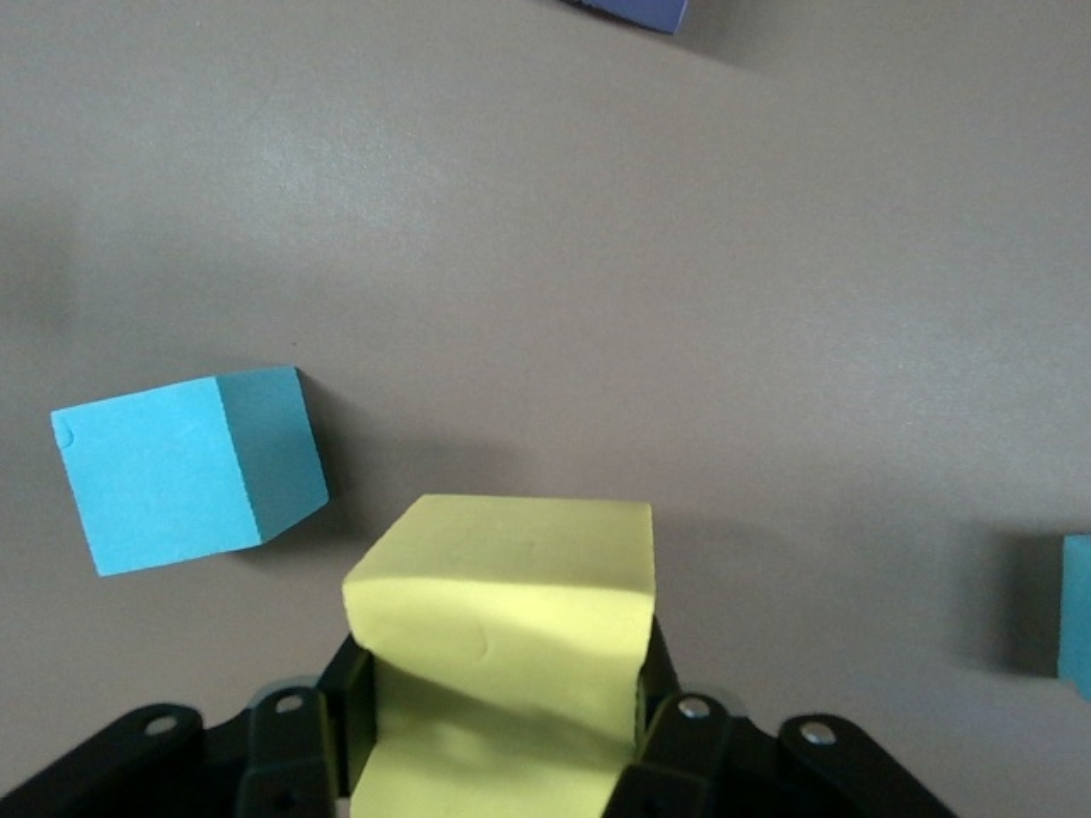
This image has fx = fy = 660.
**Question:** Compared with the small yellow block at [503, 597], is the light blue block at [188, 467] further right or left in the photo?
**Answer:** Left

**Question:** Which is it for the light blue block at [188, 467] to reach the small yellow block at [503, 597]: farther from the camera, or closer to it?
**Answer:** Closer

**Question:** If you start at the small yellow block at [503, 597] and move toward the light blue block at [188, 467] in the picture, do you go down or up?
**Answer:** Up

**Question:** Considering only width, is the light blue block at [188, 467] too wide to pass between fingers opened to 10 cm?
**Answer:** No

